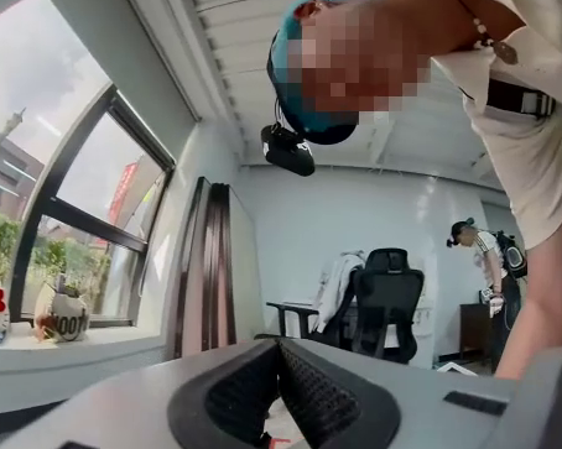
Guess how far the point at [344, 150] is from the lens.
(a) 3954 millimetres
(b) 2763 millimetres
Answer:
(b) 2763 millimetres
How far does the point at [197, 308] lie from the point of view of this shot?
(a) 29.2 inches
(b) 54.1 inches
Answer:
(b) 54.1 inches
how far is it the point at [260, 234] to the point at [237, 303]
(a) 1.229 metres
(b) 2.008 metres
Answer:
(a) 1.229 metres
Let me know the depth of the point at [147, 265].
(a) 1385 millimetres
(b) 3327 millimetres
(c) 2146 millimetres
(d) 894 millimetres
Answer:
(a) 1385 millimetres
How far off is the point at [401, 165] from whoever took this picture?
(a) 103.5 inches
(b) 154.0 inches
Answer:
(a) 103.5 inches
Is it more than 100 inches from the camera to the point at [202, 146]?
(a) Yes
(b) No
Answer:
(b) No
